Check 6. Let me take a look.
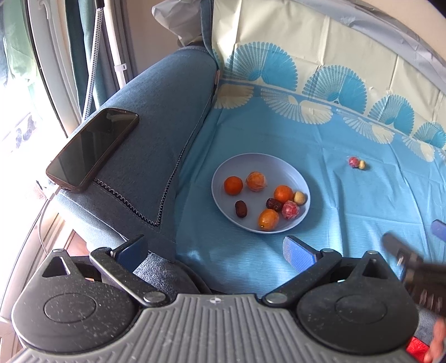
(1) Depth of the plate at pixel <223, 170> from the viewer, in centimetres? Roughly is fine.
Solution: around 42 cm
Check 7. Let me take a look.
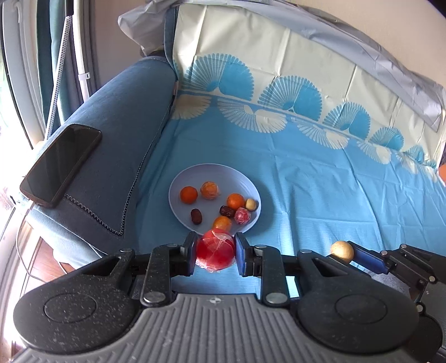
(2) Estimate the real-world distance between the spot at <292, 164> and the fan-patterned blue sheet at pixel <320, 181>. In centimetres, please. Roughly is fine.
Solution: around 10 cm
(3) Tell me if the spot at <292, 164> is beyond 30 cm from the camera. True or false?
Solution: true
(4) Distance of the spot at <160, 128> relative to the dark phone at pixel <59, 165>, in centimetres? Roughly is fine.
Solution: around 36 cm
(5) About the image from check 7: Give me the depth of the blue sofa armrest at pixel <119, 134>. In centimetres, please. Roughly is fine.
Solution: around 35 cm
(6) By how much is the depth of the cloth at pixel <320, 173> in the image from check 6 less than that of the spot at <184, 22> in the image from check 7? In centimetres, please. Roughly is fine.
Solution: 9 cm
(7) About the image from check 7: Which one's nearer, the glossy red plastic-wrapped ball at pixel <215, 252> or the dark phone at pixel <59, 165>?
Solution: the glossy red plastic-wrapped ball
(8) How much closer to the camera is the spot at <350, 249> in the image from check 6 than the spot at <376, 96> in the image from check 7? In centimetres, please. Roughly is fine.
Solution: 33 cm
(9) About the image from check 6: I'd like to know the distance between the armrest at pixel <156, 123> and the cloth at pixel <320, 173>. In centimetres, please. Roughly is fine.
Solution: around 38 cm
